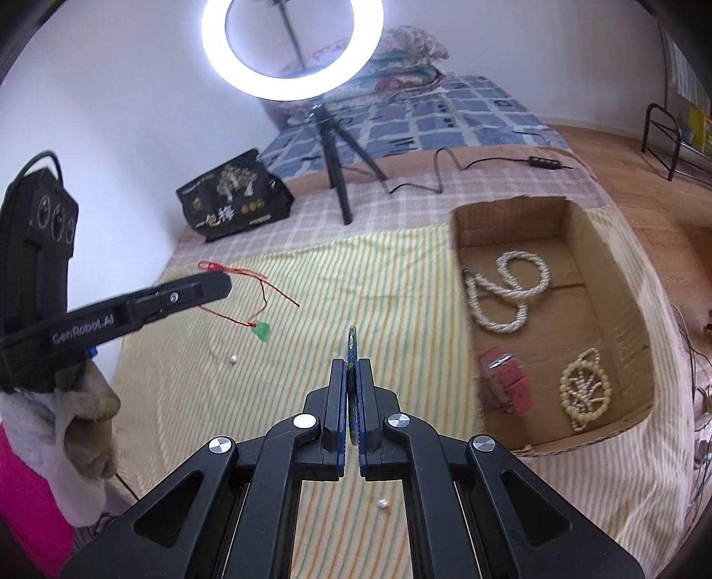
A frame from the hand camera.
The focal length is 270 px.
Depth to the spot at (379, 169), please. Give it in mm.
468 mm.
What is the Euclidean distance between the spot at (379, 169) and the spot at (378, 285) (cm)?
25.8 cm.
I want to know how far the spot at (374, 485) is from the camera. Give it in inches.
8.0 in.
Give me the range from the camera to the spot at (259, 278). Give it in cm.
41.3 cm.
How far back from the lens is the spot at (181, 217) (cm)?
63.4 cm.
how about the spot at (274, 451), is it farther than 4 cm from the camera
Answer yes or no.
Yes.
